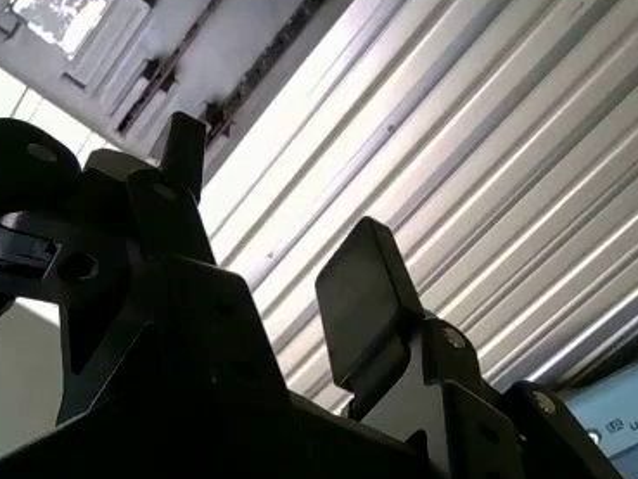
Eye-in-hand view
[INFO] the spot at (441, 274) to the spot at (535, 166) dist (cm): 8
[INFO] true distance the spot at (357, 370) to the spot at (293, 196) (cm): 25
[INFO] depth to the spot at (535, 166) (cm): 37
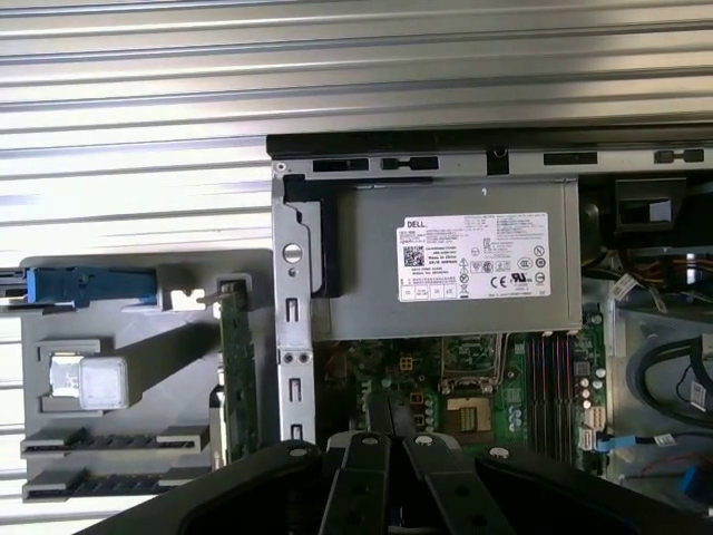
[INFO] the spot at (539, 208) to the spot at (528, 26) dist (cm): 24
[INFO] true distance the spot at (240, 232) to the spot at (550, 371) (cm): 29
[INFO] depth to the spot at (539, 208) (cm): 22
